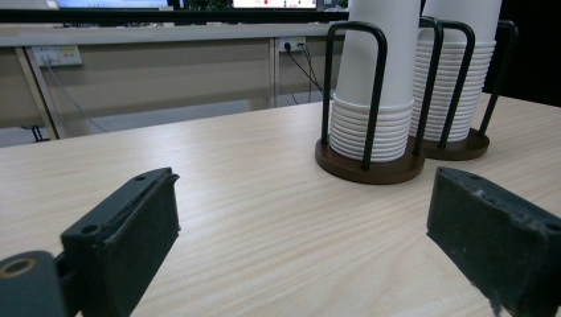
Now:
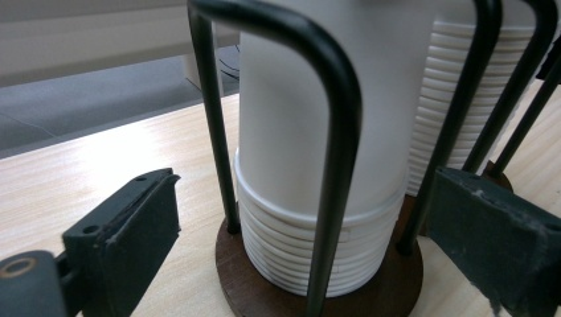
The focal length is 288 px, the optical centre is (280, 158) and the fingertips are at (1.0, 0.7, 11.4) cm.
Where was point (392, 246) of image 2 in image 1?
[408, 153]
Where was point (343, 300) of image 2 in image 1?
[380, 164]
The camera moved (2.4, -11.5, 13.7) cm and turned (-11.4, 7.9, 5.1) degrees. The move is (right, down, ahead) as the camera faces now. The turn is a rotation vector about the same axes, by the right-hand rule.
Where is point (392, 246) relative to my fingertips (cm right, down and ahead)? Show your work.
Match in image 1: (408, 153)
Lens distortion: small
Corrected for the turn = (408, 153) rotated by (11.4, -7.9, -5.1) degrees = (362, 87)
Disparity in y = 87 - 246 = -159 px
Pixels from centre = 87 - 158 = -71 px
Depth = (focal length * move down - pixels from centre * move ahead) / disparity = (288 * (-11.5) - (-71) * 13.7) / (-159) = (-3312 - (-972.7)) / (-159) = -2339.3 / (-159) = 14.7 cm
Right of the camera = (x - centre x) * depth / focal length = (392 - 280) * 14.7 / 288 = 5.7 cm
Down from the camera = (y - centre y) * depth / focal length = (246 - 158) * 14.7 / 288 = 4.5 cm
From the fingertips = (right, down, depth) - fingertips = (5.7, 4.5, 14.7) - (1.0, 0.7, 11.4) = (4.7, 3.8, 3.3) cm
Between the fingers? no
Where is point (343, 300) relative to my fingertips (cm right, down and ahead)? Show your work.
Match in image 1: (380, 164)
Lens distortion: small
Corrected for the turn = (380, 164) rotated by (11.4, -7.9, -5.1) degrees = (336, 100)
Disparity in y = 100 - 300 = -200 px
Pixels from centre = 100 - 158 = -58 px
Depth = (focal length * move down - pixels from centre * move ahead) / disparity = (288 * (-11.5) - (-58) * 13.7) / (-200) = (-3312 - (-794.6)) / (-200) = -2517.4 / (-200) = 12.6 cm
Right of the camera = (x - centre x) * depth / focal length = (343 - 280) * 12.6 / 288 = 2.8 cm
Down from the camera = (y - centre y) * depth / focal length = (300 - 158) * 12.6 / 288 = 6.2 cm
From the fingertips = (right, down, depth) - fingertips = (2.8, 6.2, 12.6) - (1.0, 0.7, 11.4) = (1.8, 5.5, 1.2) cm
Between the fingers? no
